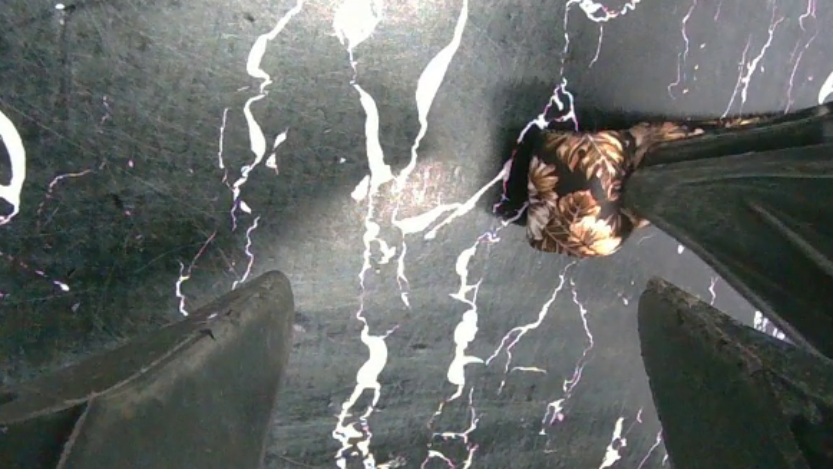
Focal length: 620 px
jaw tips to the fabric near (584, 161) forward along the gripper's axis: 4.7 centimeters
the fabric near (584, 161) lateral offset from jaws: Right by 3.5 centimeters
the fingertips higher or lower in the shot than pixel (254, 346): Higher
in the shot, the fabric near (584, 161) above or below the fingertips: Above
